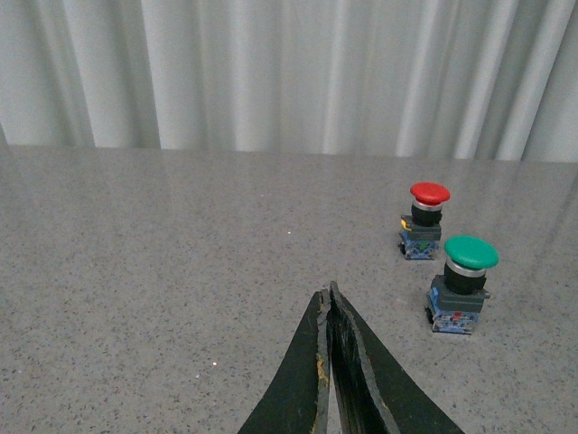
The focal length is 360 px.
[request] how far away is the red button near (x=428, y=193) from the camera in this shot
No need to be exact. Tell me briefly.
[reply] Approximately 35 centimetres.
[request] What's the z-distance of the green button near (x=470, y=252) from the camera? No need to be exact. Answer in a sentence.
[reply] I'd say 26 centimetres.
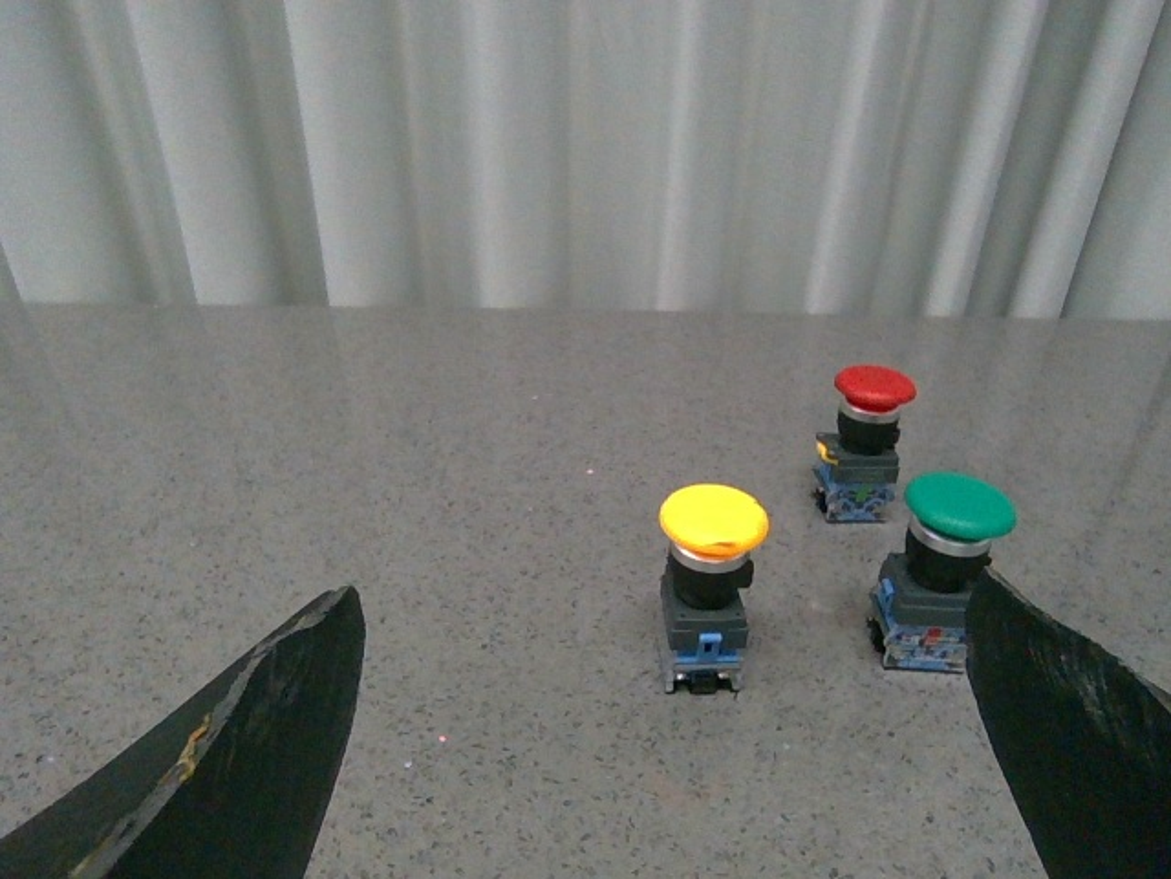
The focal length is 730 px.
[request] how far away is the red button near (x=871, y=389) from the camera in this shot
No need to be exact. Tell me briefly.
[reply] Approximately 35 centimetres.
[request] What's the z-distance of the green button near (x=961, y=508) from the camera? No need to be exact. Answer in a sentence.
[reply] I'd say 26 centimetres.
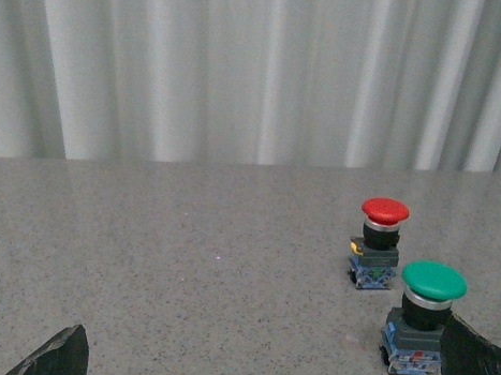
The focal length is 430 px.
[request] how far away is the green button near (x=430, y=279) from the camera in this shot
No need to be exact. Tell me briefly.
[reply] Approximately 26 centimetres.
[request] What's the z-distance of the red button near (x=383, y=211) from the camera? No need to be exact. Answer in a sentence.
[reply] I'd say 35 centimetres.
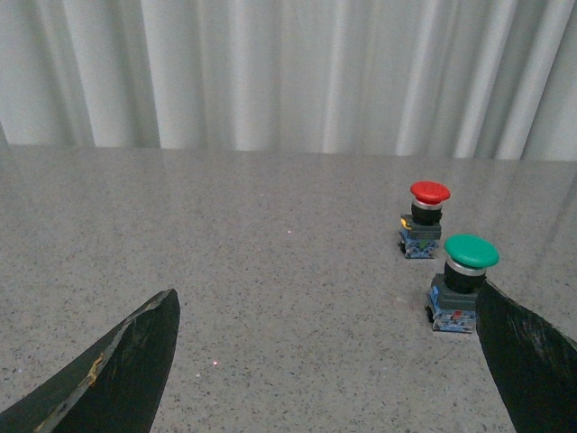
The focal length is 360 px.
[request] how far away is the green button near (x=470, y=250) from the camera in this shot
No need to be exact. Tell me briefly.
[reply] Approximately 26 centimetres.
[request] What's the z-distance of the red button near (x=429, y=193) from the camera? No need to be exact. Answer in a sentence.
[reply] I'd say 35 centimetres.
